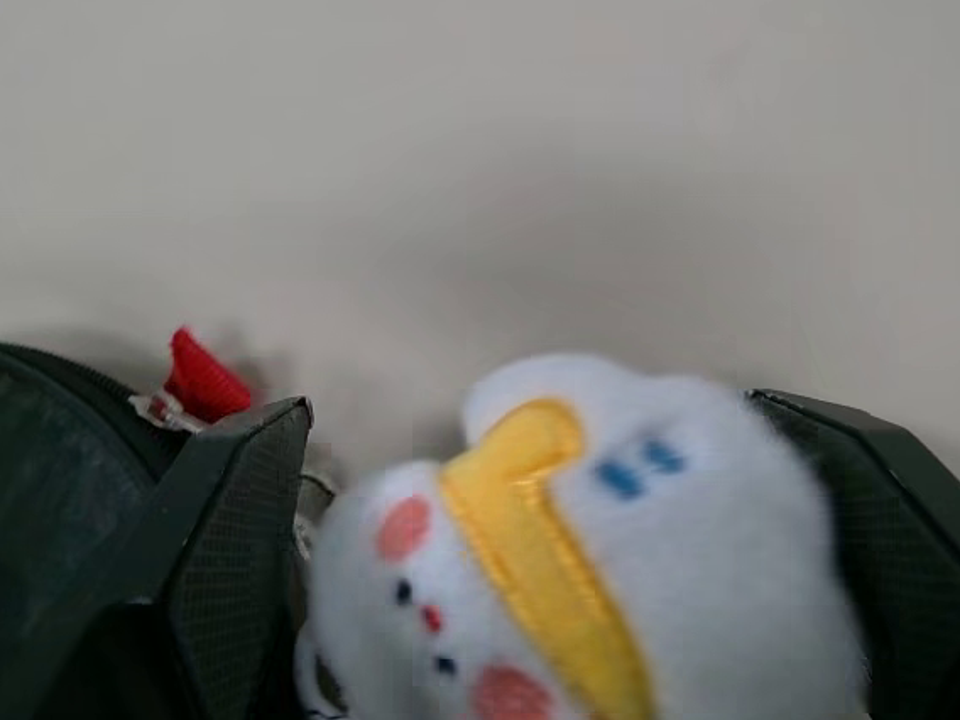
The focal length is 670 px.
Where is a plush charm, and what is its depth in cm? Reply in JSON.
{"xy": [610, 585], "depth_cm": 7.3}
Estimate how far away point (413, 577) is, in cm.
8.4
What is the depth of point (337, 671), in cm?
9.2
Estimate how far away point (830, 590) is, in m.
0.075
